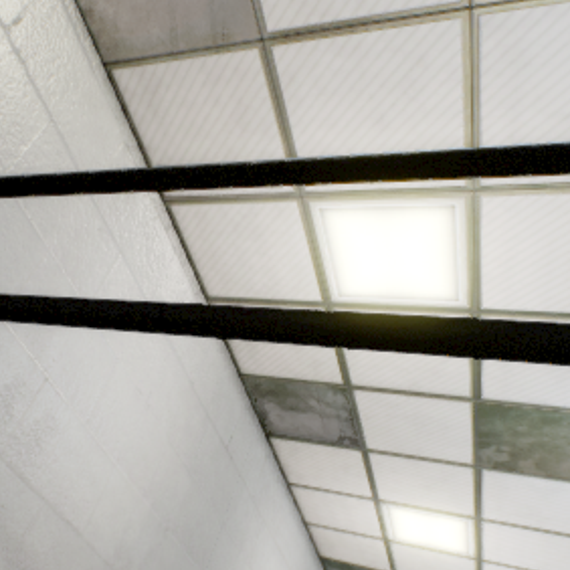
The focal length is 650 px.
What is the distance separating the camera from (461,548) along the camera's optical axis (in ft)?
20.7

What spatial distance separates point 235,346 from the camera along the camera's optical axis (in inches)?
193

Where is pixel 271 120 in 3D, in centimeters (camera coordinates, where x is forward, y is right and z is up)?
(338, -10, 81)

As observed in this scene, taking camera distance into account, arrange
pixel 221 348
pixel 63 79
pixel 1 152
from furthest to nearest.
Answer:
1. pixel 221 348
2. pixel 63 79
3. pixel 1 152

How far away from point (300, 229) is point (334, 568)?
5.41 metres

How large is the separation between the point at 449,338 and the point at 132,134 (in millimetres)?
3020

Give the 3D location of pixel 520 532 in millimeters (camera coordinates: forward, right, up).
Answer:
(5751, 1981, -2164)

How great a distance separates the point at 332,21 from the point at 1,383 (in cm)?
214

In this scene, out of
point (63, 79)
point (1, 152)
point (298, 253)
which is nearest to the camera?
point (1, 152)

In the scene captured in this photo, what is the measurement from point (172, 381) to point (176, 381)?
5 centimetres

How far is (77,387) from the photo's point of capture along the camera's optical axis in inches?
127

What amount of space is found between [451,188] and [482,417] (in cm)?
199

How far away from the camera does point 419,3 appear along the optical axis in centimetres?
282

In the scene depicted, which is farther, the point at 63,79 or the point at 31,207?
the point at 63,79

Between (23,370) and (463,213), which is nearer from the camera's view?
(23,370)

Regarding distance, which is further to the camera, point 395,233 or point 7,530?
point 395,233

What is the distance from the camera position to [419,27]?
2.89 metres

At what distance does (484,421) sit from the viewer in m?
4.74

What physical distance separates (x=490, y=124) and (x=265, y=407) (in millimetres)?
3077

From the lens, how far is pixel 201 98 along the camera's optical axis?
3.39m

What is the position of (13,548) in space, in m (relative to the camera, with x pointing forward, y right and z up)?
(2.79, -1.28, -1.24)

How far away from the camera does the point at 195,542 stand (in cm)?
455

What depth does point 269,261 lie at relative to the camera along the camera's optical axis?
413 centimetres
